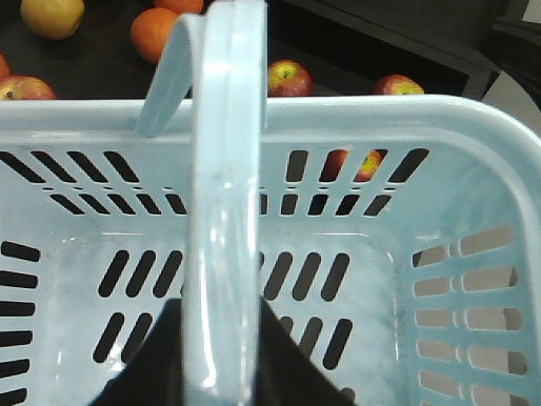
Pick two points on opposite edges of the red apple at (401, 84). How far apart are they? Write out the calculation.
Physical span ≈ 5.0 cm
Endpoints: (376, 84), (417, 84)
Span in the image = 417 - 376 = 41 px
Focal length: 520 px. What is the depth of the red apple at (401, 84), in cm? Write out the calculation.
Depth = focal length * physical span / span in the image = 520 * 5.0 / 41 = 63.4 cm
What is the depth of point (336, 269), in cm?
32.2
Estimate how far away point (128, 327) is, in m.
0.323
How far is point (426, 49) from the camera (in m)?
0.690
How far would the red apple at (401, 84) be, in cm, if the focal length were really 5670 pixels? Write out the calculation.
Depth = focal length * physical span / span in the image = 5670 * 5.0 / 41 = 691.5 cm
